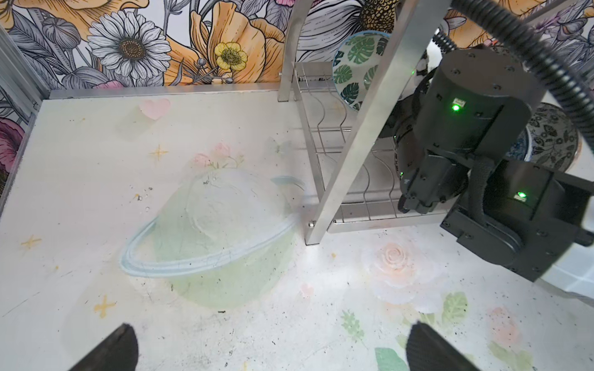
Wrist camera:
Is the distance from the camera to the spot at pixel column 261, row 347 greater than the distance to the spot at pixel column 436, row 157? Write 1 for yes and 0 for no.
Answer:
1
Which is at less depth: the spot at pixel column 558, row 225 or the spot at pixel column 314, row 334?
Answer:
the spot at pixel column 558, row 225
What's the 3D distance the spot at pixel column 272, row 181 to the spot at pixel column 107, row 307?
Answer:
26.6 cm
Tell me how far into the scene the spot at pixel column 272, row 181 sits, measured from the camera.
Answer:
44.0 cm
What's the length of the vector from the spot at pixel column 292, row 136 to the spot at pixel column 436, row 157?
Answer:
28.6 cm
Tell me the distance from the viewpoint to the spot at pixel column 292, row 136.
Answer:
48.9 cm
